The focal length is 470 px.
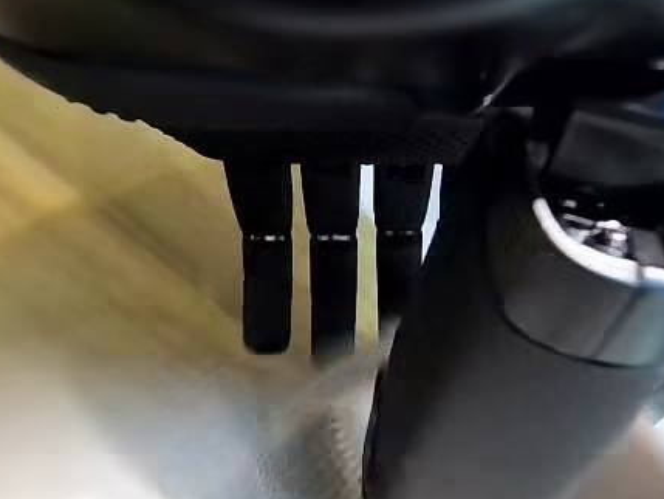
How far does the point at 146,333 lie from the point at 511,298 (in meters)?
0.11

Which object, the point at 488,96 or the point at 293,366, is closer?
the point at 488,96

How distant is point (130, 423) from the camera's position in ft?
0.42

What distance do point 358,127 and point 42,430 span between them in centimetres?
10.7

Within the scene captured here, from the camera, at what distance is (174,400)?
0.14 m

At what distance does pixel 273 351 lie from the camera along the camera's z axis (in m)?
0.14

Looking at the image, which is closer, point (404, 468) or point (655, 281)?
point (655, 281)

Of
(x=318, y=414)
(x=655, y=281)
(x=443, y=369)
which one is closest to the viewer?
(x=655, y=281)

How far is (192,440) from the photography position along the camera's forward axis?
131 millimetres

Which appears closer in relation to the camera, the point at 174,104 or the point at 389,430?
the point at 174,104

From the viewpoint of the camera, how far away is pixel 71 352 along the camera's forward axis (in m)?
0.13

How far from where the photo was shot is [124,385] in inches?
5.19

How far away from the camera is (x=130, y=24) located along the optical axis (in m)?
0.05

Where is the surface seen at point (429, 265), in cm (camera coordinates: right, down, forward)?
(1.6, 0.3, 7.3)

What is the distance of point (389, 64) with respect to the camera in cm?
5.5

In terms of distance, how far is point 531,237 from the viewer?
0.05m

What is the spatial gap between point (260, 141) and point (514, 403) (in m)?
0.06

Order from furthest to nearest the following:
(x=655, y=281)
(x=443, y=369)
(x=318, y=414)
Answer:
(x=318, y=414) > (x=443, y=369) > (x=655, y=281)

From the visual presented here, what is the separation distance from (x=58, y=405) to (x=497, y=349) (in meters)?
0.11

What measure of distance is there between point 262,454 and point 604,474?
0.10 metres

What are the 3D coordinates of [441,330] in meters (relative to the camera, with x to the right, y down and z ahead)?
(0.017, 0.012, 0.069)

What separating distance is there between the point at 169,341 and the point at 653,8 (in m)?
0.14

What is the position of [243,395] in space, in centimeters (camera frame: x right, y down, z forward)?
(-2.5, 4.3, 14.1)
